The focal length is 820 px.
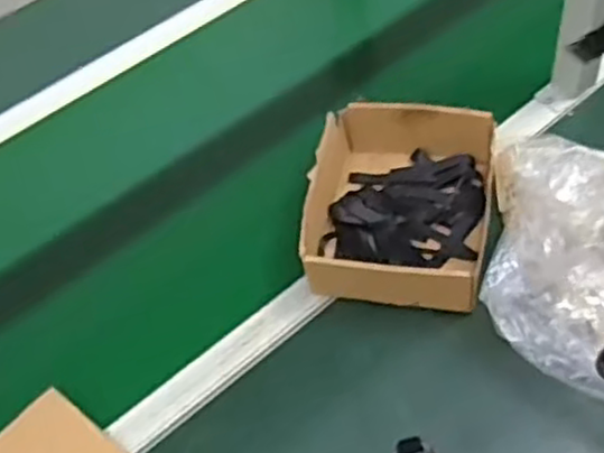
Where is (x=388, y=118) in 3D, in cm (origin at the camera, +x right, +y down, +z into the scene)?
(10.0, -12.5, 93.3)

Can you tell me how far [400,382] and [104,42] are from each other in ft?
2.307

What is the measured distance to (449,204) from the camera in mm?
899

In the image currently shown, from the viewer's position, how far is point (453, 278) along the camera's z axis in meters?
0.803

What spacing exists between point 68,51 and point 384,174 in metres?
0.527

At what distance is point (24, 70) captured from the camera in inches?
46.36

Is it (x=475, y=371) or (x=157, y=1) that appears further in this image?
(x=157, y=1)

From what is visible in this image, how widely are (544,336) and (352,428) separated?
0.649ft

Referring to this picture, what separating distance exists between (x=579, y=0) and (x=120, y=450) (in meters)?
0.642

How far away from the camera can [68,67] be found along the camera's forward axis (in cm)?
119.5

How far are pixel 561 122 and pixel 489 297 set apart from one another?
34.5 cm

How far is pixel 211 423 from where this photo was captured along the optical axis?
0.791 meters

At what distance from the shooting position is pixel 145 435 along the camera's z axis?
2.613 ft

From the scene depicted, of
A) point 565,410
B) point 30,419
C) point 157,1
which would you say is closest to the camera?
point 565,410

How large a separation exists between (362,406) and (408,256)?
0.174 meters

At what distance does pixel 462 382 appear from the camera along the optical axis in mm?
781

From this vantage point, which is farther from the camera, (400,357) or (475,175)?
(475,175)

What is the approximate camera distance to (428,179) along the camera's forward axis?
0.928 meters

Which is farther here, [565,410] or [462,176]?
[462,176]

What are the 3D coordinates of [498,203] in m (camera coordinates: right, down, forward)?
(0.222, -0.026, 0.901)

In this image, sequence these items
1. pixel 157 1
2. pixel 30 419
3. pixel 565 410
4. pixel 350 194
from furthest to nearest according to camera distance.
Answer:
pixel 157 1
pixel 350 194
pixel 30 419
pixel 565 410

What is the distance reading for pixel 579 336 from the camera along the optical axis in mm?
728

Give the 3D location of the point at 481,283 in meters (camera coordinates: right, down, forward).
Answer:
(0.171, 0.054, 0.766)
